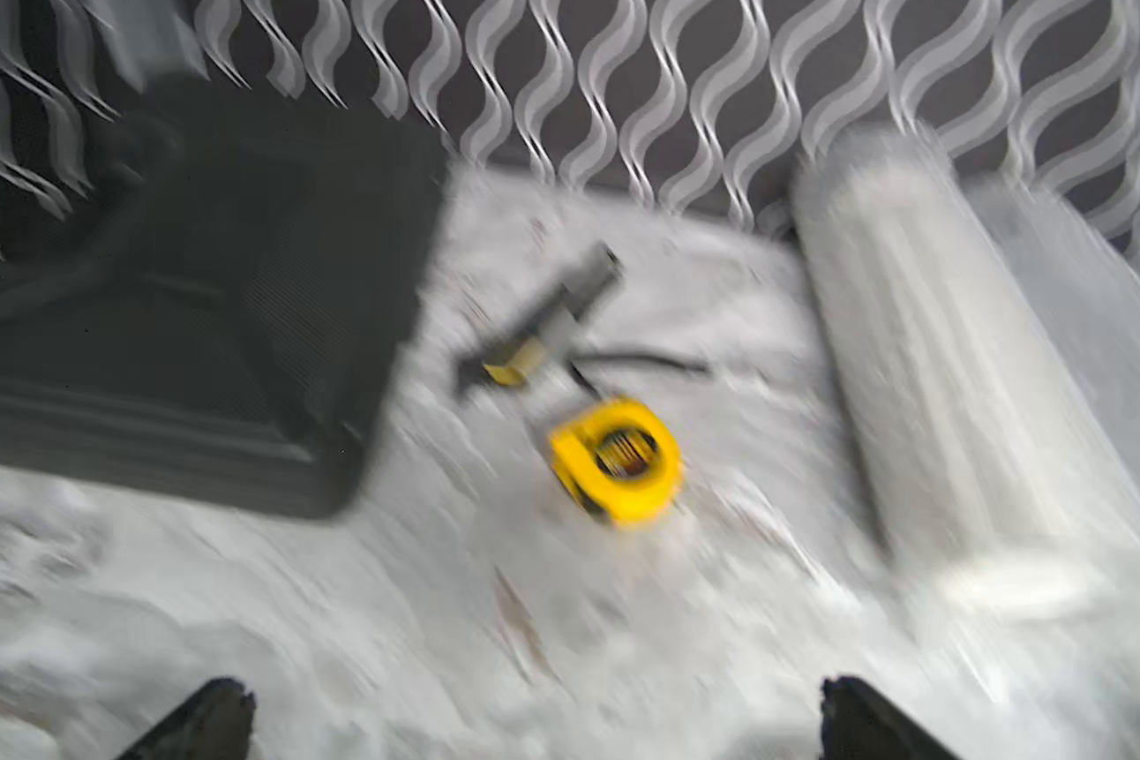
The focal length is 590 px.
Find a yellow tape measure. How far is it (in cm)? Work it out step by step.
Position in the image: (612, 447)
Endpoints: (584, 411), (655, 515)
Span in the image = √((655 − 584)² + (515 − 411)²) = 126 px
Actual span ≈ 6.1 cm
Depth = focal length × actual span ÷ span in the image = 590 × 6.1 ÷ 126 = 28.6 cm
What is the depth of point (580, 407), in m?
0.339
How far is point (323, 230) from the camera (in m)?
0.306
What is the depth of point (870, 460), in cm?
31.5
